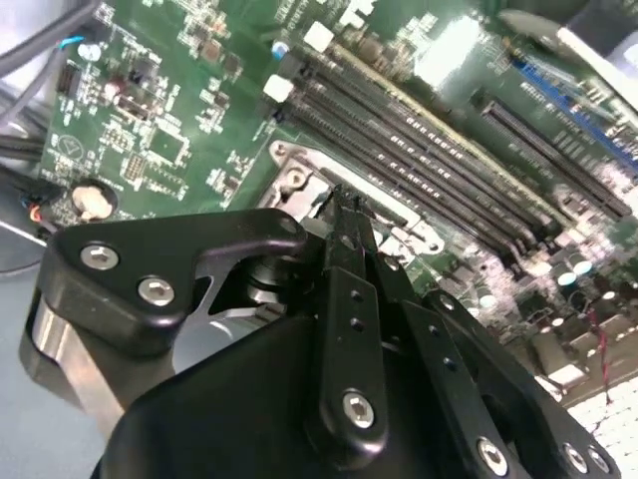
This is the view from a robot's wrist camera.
[request] Which has the lower depth value, the spot at pixel (x=413, y=353) or the spot at pixel (x=211, y=33)? Return JSON.
[reply] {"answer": "spot at pixel (x=413, y=353)"}
[request] is the spot at pixel (x=56, y=209) behind the spot at pixel (x=398, y=43) depth-wise
Return JSON.
[reply] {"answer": true}
[request] closer one? the spot at pixel (x=557, y=266) / the spot at pixel (x=381, y=155)
Return JSON.
[reply] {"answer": "spot at pixel (x=381, y=155)"}
[request] The spot at pixel (x=567, y=308) is how far from the camera? (in mm) Return JSON.
[reply] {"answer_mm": 225}
